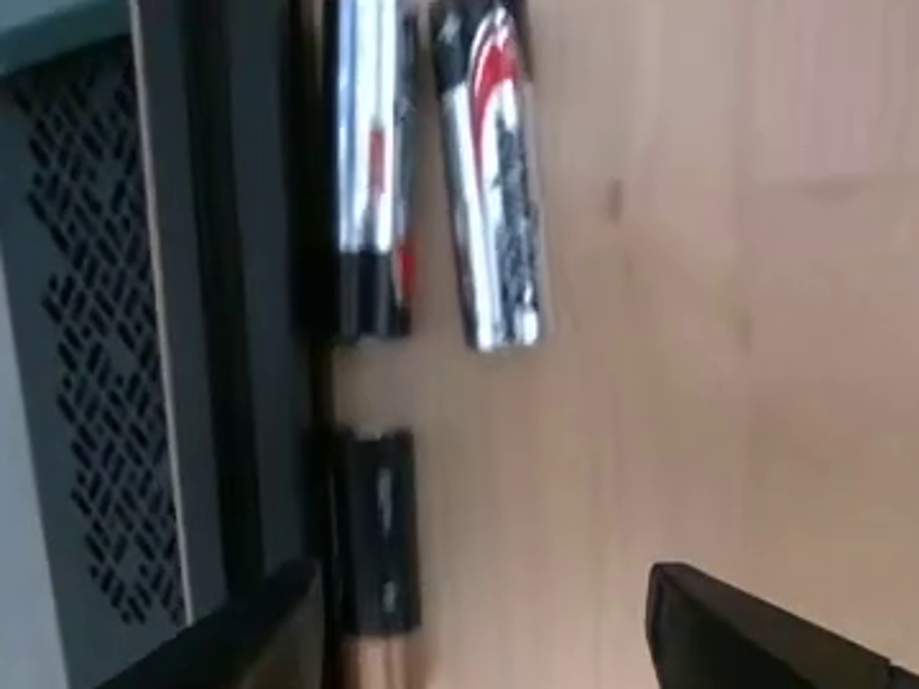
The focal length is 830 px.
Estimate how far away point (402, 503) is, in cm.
12.7
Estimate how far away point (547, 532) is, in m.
0.133
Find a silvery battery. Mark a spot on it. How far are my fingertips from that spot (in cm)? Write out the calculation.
Where the fingertips would meet: pixel (505, 597), depth: about 11.0 cm
Silvery battery: pixel (486, 31), depth: about 11.0 cm
Ahead = object depth - fingertip depth = 11.0 - 11.0 = 0.0 cm
Right of the fingertips: about -0.2 cm
Down from the fingertips: about -7.6 cm
Straight-line distance = sqrt(ahead^2 + right^2 + down^2) = sqrt(0.0^2 + (-0.2)^2 + (-7.6)^2) = 7.6 cm
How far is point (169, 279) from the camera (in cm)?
11.6
